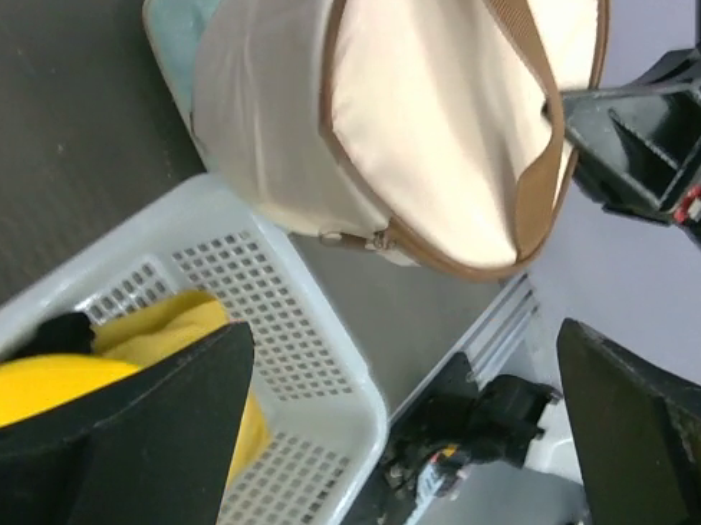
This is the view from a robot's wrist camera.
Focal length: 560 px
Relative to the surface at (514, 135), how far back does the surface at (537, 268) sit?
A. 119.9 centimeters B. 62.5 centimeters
B
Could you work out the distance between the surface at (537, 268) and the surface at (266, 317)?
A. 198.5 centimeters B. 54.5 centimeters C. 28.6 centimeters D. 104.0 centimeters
B
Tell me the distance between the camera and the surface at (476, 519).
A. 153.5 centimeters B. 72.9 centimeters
B
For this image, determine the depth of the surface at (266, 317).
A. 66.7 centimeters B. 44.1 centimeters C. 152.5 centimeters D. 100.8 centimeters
B
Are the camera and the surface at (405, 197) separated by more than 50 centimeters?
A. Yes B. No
B
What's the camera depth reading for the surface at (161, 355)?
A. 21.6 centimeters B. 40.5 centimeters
B
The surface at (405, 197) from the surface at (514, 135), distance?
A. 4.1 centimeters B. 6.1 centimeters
B
